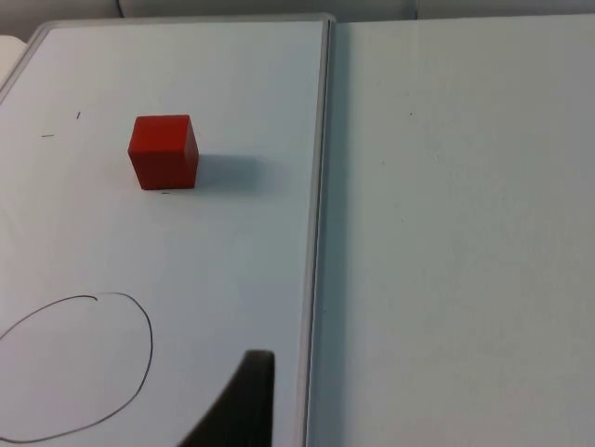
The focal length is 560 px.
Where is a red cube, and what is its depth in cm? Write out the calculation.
Location: (165, 151)
Edges: (162, 115), (164, 189)
Apparent size = √((164 − 162)² + (189 − 115)²) = 74 px
Actual size ≈ 6.9 cm
Depth = focal length × actual size / apparent size = 560 × 6.9 / 74 = 52.2 cm
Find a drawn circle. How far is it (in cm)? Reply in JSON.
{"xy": [139, 373], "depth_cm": 42.1}
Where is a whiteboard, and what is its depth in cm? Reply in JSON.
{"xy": [232, 252], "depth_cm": 49.0}
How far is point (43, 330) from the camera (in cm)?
45.2
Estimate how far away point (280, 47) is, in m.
0.696
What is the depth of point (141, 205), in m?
0.534
